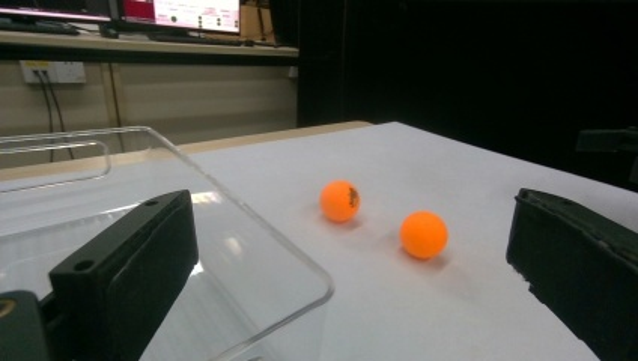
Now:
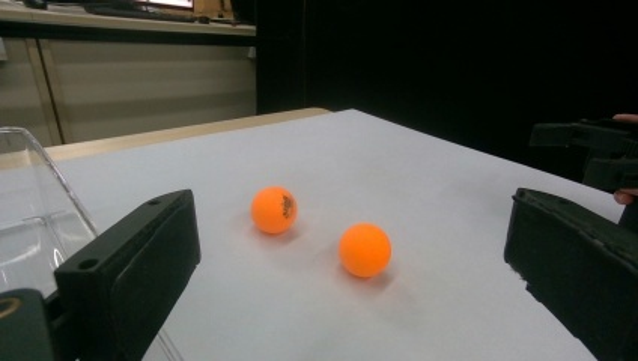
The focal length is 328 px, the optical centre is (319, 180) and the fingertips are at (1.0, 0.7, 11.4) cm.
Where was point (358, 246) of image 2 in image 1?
[419, 230]
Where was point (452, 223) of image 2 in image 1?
[499, 219]
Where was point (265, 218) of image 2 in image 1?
[333, 207]
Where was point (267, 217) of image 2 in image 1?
[335, 206]
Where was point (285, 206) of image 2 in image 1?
[351, 197]
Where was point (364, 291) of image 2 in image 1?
[424, 270]
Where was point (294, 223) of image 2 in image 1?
[357, 213]
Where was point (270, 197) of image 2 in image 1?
[337, 189]
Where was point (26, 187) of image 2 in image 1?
[136, 179]
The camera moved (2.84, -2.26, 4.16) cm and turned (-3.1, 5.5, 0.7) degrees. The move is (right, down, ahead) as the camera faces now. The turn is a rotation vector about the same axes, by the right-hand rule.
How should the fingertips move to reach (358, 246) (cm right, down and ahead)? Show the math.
Same point in image 1: (419, 230)
Lens distortion: small
Corrected for the turn = (419, 230) rotated by (3.1, -5.5, -0.7) degrees = (385, 210)
Parallax in y = 210 - 246 = -36 px
Pixels from centre = 210 - 180 = 30 px
Depth = (focal length * move down - pixels from centre * move ahead) / parallax = (328 * (-2.26) - 30 * 4.16) / (-36) = (-741.28 - 124.8) / (-36) = -866.08 / (-36) = 24.1 cm
Right of the camera = (x - centre x) * depth / focal length = (358 - 319) * 24.1 / 328 = 2.9 cm
Down from the camera = (y - centre y) * depth / focal length = (246 - 180) * 24.1 / 328 = 4.8 cm
Offset = (right, down, depth) - fingertips = (2.9, 4.8, 24.1) - (1.0, 0.7, 11.4) = (1.9, 4.1, 12.7) cm
Between the fingers? no
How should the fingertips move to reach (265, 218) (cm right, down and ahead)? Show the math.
Same point in image 1: (333, 207)
Lens distortion: small
Corrected for the turn = (333, 207) rotated by (3.1, -5.5, -0.7) degrees = (302, 189)
Parallax in x = 302 - 265 = 37 px
Pixels from centre = 302 - 319 = -17 px
Depth = (focal length * move right - pixels from centre * move ahead) / parallax = (328 * 2.84 - (-17) * 4.16) / 37 = (931.52 - (-70.72)) / 37 = 1002.24 / 37 = 27.1 cm
Right of the camera = (x - centre x) * depth / focal length = (265 - 319) * 27.1 / 328 = -4.5 cm
Down from the camera = (y - centre y) * depth / focal length = (218 - 180) * 27.1 / 328 = 3.1 cm
Offset = (right, down, depth) - fingertips = (-4.5, 3.1, 27.1) - (1.0, 0.7, 11.4) = (-5.5, 2.4, 15.7) cm
Between the fingers? no
